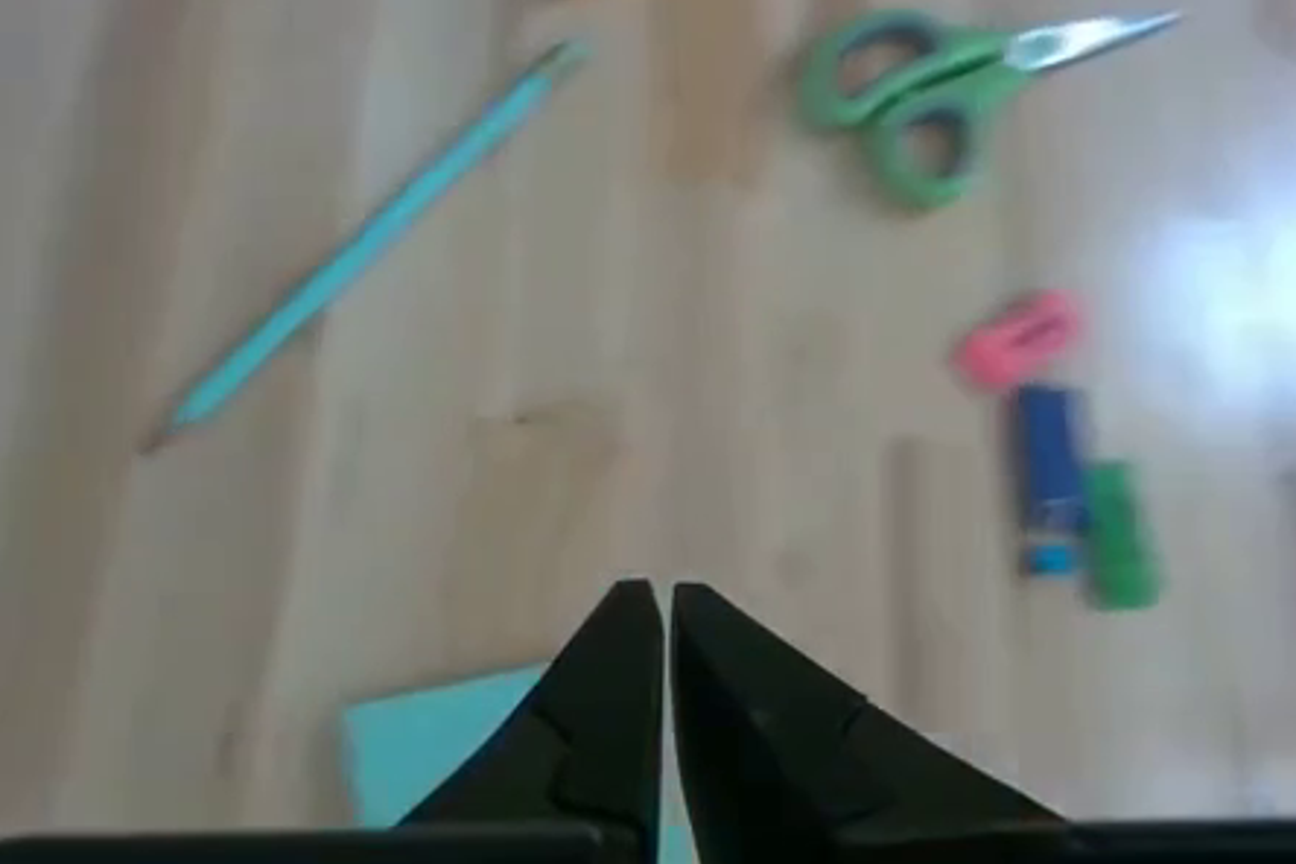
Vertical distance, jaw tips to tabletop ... 15.7 cm.
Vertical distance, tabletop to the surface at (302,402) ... 0.0 cm.
